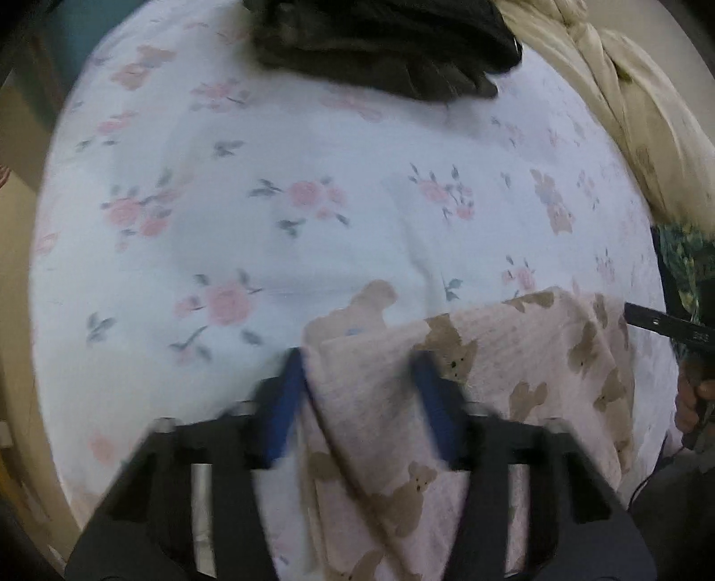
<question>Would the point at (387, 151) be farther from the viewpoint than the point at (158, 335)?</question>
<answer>Yes.</answer>
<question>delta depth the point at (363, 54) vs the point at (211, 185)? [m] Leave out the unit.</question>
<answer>0.042</answer>
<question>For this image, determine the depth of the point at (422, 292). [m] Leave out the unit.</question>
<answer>0.134</answer>
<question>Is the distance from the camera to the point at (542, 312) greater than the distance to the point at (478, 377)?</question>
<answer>Yes.</answer>
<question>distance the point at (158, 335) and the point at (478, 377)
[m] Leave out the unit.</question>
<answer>0.154</answer>
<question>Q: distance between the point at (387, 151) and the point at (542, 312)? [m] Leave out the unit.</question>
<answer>0.142</answer>
